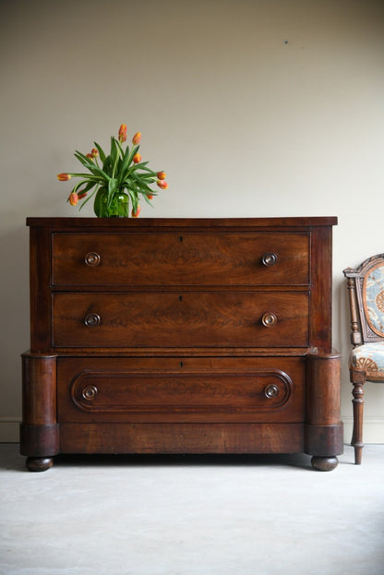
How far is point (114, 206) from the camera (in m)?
2.713
